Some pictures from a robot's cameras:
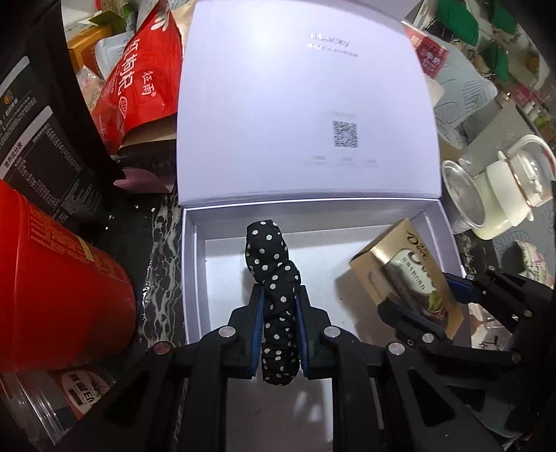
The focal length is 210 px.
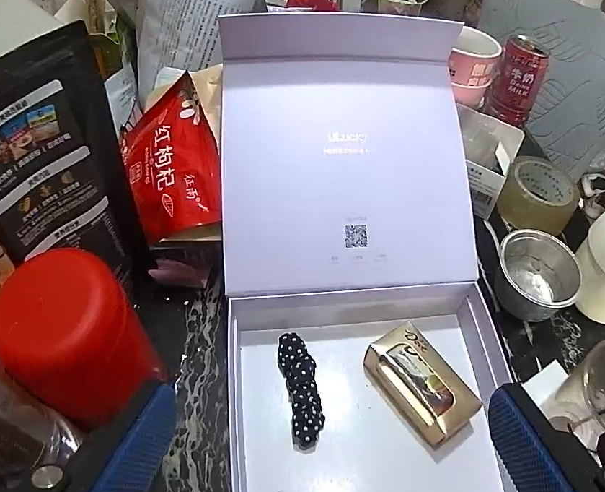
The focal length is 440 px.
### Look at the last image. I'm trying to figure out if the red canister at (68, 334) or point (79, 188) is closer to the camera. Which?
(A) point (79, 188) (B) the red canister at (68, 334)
(B) the red canister at (68, 334)

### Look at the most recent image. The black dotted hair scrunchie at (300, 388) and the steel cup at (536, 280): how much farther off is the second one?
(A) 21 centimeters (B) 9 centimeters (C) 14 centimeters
(B) 9 centimeters

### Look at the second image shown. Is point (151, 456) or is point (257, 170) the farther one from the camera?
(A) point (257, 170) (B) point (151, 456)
(A) point (257, 170)

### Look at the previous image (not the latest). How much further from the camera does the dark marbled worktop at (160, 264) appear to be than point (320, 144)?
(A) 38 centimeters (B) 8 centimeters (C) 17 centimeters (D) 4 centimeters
(D) 4 centimeters

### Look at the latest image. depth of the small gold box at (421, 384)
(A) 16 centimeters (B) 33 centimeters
(B) 33 centimeters

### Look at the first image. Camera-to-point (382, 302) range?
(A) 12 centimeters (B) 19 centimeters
(A) 12 centimeters

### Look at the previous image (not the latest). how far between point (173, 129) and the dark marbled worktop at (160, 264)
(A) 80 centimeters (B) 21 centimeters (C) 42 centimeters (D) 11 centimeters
(D) 11 centimeters

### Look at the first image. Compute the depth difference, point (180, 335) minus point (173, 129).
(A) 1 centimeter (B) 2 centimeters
(B) 2 centimeters

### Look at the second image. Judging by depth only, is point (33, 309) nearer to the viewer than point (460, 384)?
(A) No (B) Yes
(B) Yes

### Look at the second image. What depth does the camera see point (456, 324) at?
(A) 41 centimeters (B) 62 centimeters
(A) 41 centimeters

